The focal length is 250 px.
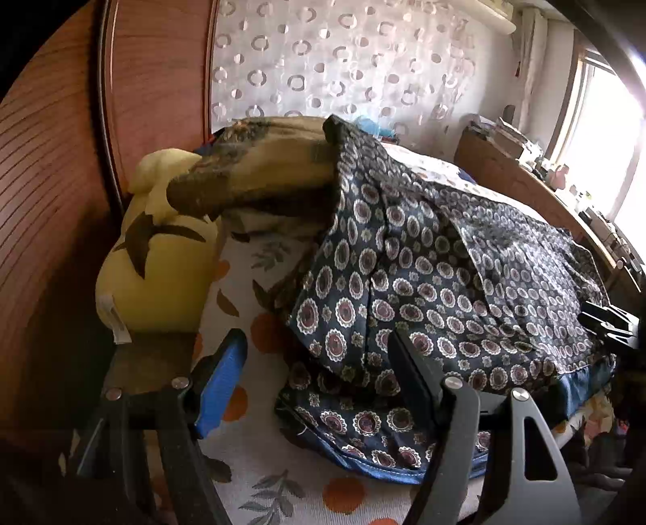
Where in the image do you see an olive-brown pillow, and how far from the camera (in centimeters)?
(258, 170), 18.2 centimeters

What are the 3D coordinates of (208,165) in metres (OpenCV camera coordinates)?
(-0.096, -0.097, 0.197)

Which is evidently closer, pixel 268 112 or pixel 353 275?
pixel 353 275

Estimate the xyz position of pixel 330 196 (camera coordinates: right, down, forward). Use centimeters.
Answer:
(1.2, -5.8, 18.2)

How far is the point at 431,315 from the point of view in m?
0.14

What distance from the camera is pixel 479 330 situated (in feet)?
0.48

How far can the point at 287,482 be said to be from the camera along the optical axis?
8.4cm

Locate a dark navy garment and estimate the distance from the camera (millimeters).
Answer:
(424, 282), 161 millimeters

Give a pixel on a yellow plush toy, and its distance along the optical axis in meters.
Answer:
(158, 258), 0.266 meters

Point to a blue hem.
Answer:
(582, 387)

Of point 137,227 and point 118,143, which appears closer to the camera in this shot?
point 137,227

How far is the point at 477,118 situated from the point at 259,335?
243.2 centimetres

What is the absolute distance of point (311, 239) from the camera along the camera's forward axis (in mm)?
196

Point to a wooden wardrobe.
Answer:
(60, 181)

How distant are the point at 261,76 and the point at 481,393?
6.878 feet

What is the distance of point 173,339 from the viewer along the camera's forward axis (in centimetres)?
28.1

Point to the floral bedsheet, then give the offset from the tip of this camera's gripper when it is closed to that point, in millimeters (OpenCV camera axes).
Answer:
(263, 464), offset (-24, 53, -42)

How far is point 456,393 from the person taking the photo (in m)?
0.06

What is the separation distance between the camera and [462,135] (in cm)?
172.7

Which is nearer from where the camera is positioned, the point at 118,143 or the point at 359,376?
the point at 359,376

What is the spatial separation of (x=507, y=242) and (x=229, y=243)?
1.002 feet

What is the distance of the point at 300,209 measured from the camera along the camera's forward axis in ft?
0.61

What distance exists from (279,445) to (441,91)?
7.561ft
